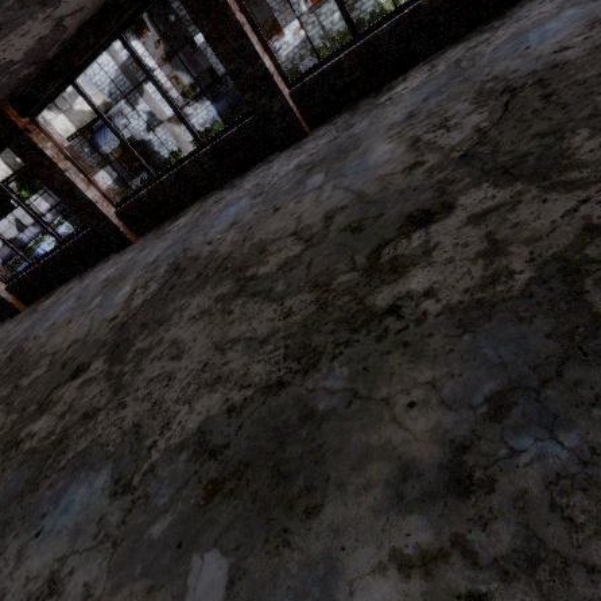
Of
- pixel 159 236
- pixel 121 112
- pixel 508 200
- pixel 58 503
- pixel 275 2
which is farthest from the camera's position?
pixel 121 112

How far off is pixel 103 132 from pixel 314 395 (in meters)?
30.8

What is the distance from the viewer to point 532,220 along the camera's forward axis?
8.60ft

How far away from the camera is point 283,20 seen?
76.5 ft

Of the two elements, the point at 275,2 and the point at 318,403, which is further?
the point at 275,2

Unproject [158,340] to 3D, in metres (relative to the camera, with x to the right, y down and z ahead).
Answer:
(-1.53, 0.43, 4.62)

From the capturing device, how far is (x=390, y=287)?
2948mm

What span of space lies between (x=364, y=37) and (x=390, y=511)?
6781mm

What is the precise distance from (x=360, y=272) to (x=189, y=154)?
6020 mm

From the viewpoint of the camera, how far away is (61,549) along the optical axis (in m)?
2.93

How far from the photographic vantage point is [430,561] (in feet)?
5.21

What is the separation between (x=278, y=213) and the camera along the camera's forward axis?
5341 millimetres

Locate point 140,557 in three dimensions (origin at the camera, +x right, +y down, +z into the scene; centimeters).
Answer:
(-92, 148, 244)

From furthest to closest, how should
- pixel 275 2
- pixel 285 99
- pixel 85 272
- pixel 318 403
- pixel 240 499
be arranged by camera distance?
pixel 275 2 → pixel 85 272 → pixel 285 99 → pixel 318 403 → pixel 240 499

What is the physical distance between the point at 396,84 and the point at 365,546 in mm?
6408

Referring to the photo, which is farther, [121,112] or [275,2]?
[121,112]

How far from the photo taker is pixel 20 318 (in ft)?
34.9

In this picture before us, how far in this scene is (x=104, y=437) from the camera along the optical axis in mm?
3737

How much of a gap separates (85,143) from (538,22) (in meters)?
31.0

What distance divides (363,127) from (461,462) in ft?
16.7

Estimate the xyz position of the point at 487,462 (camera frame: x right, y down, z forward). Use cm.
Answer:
(75, 66, 173)

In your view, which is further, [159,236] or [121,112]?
[121,112]

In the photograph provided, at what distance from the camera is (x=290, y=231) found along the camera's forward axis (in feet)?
15.4
